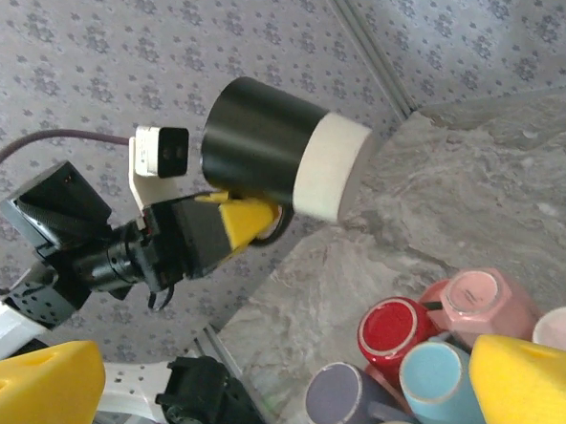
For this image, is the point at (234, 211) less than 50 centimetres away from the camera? Yes
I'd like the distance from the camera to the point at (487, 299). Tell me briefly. About 32.4 centimetres from the camera.
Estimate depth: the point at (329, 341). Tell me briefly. Maybe 56.4 centimetres.
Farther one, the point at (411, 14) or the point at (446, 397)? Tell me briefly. The point at (411, 14) sits farther back.
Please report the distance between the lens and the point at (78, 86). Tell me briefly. Close to 66.0 centimetres.
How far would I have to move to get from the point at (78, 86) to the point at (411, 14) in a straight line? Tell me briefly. Straight line: 66.2 centimetres.
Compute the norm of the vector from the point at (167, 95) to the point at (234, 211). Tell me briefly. My estimate is 53.9 centimetres.
